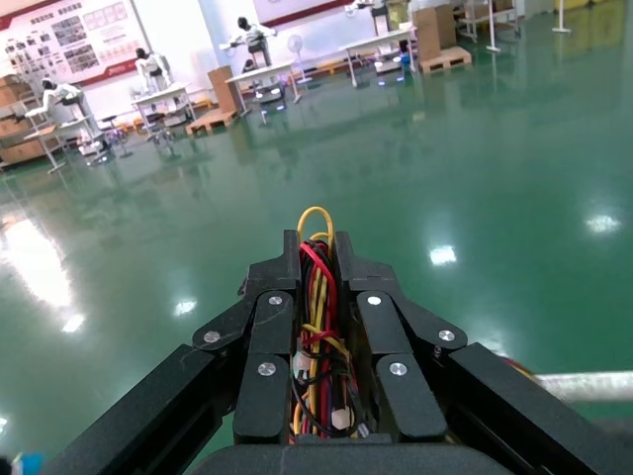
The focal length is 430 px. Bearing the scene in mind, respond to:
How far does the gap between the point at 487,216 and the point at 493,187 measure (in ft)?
1.18

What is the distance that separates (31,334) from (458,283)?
2.36m

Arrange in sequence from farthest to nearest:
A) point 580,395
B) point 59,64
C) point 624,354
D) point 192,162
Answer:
1. point 59,64
2. point 192,162
3. point 624,354
4. point 580,395

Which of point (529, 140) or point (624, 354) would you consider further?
point (529, 140)

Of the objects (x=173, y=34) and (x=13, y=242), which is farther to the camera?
(x=173, y=34)

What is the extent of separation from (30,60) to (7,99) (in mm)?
736

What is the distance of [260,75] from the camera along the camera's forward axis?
6571 millimetres

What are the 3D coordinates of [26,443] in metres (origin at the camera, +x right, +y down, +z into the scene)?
(-1.185, 0.842, 1.660)

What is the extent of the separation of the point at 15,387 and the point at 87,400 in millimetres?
508

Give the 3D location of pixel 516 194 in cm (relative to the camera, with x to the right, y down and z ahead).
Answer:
(115.9, -25.0, 258.7)

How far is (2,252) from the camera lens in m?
3.67

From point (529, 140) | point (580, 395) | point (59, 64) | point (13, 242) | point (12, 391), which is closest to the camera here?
point (580, 395)

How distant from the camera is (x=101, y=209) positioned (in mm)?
4106

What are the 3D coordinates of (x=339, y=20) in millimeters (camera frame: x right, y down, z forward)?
(341, -3297, 6588)

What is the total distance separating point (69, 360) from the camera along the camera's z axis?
2.09 metres

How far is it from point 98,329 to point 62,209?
2.73 meters

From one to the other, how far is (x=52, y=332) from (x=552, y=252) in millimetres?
2650

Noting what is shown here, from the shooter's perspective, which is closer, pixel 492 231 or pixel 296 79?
pixel 492 231

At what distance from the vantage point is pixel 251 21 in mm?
6558

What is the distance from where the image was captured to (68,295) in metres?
2.69

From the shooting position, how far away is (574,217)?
2.26 m

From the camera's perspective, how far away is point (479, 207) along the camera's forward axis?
2.55 meters

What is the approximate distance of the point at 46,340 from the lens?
7.507 ft
